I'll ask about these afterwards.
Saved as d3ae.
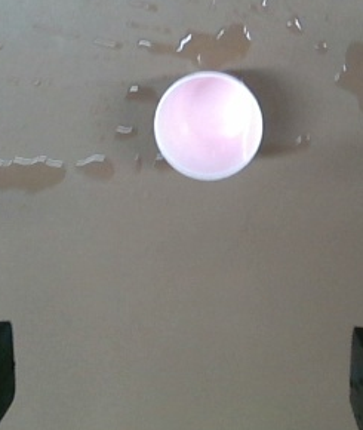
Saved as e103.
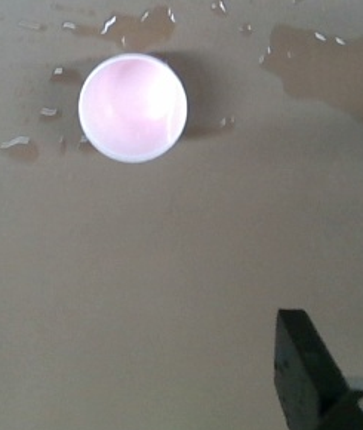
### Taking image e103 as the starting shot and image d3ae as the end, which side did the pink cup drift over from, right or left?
Left.

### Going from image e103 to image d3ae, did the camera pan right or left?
Left.

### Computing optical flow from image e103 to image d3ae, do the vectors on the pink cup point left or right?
Right.

